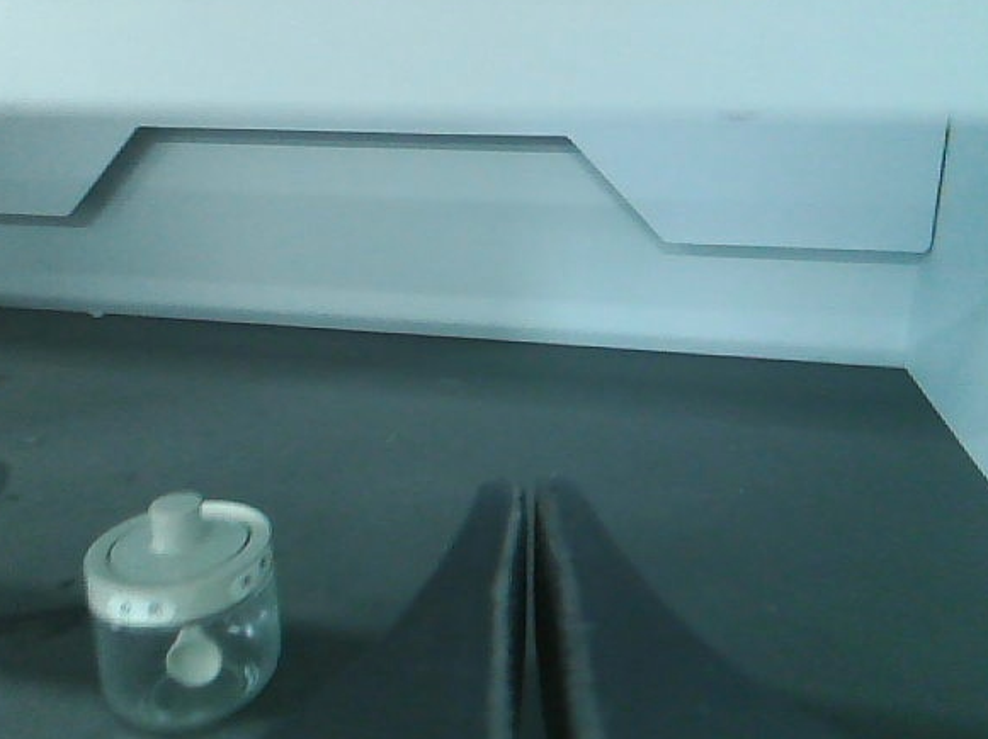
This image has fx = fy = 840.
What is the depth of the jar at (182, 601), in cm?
38.1
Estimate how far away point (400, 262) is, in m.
1.00
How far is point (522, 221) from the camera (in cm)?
95.4
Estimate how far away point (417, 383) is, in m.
0.86
